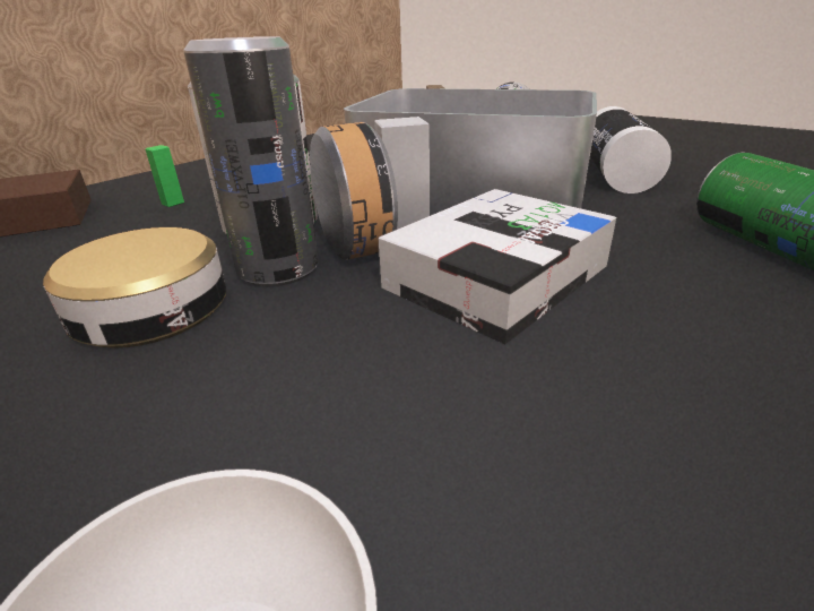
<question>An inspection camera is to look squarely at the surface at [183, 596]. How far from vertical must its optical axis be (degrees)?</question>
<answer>40°</answer>
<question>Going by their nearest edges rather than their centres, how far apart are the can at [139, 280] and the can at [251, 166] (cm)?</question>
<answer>0.9 centimetres</answer>
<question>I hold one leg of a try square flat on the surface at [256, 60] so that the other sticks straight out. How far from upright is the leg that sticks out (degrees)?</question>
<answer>90°</answer>
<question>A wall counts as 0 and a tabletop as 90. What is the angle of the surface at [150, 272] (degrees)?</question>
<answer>89°</answer>
